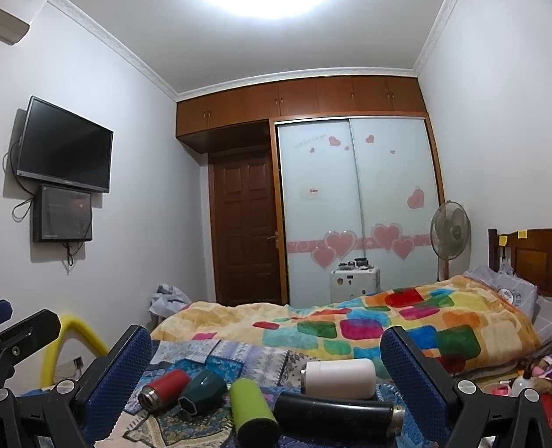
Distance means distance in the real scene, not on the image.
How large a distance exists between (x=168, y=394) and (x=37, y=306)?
1.105m

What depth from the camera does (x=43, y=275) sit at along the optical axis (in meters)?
0.995

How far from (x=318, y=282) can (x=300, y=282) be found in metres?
0.161

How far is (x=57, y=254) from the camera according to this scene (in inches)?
43.85

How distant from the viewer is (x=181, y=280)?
252.8 cm

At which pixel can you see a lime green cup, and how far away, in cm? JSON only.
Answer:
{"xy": [252, 410], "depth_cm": 33.2}

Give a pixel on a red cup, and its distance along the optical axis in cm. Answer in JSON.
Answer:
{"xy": [163, 387], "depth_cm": 42.4}

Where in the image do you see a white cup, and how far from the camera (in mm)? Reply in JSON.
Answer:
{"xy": [339, 378], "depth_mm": 419}

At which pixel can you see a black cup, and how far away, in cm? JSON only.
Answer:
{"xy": [337, 411], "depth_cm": 32.2}

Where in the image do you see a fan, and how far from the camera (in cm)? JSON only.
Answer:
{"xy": [450, 231], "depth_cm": 166.2}

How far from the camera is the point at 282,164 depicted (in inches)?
97.35

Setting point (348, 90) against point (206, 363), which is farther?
point (348, 90)

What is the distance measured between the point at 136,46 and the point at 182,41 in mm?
390

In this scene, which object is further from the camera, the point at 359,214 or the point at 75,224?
the point at 359,214

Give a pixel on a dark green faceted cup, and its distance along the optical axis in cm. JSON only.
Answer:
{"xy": [202, 391], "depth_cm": 41.8}

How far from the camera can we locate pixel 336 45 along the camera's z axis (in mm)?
1981

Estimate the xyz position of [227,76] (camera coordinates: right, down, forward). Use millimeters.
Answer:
(-463, -1508, 2423)

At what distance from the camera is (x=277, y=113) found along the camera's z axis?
2.470 metres

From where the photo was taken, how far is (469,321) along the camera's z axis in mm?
769

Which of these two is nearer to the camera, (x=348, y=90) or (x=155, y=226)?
(x=155, y=226)

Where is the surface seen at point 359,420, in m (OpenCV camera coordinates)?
(0.124, 0.276, 0.301)

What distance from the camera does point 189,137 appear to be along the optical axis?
105.86 inches

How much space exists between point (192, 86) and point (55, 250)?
213.6 centimetres
